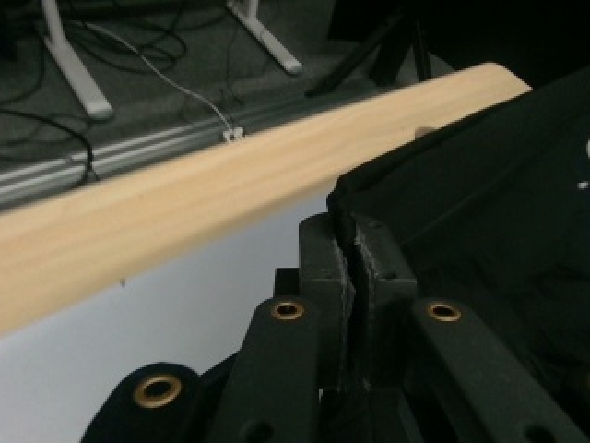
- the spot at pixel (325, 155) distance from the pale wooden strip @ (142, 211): 0.175 m.
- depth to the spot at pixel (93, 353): 0.227 m.
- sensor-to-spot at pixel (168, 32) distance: 1.567 m.
